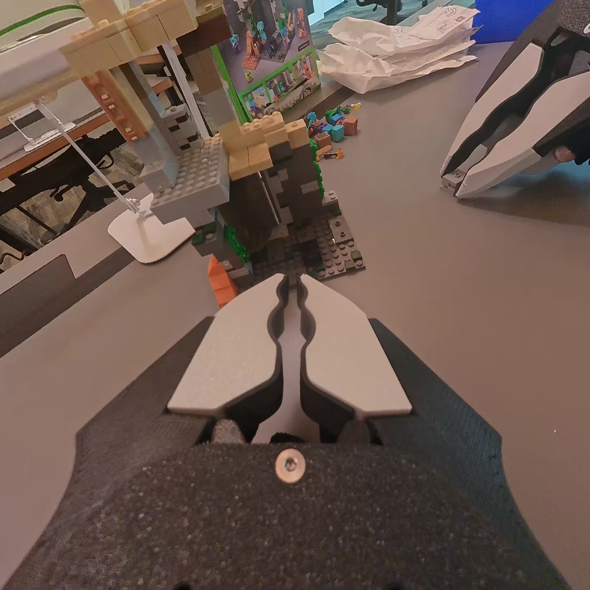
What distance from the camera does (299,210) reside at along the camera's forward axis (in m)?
0.246

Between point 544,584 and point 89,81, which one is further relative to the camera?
point 89,81

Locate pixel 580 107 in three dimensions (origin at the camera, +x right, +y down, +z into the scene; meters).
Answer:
(0.171, -0.112, 0.148)

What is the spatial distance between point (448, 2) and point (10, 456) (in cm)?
118.0

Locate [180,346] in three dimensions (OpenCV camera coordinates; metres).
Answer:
(-0.038, 0.017, 0.081)

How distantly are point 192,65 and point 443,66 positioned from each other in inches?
16.03

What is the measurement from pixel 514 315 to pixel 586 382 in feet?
0.146

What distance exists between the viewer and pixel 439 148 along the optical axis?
275 mm

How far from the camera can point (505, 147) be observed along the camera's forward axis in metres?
0.181

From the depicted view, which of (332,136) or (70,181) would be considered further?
(70,181)

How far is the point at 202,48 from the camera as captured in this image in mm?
149

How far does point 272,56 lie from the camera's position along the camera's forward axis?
1.315ft

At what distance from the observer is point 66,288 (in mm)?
303

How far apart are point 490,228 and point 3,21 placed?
0.399 meters

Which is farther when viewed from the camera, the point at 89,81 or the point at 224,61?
the point at 224,61

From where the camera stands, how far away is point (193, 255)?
10.94 inches

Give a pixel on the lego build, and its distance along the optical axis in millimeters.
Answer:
(274, 191), 226 millimeters

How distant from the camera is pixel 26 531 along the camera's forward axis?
15.5 centimetres
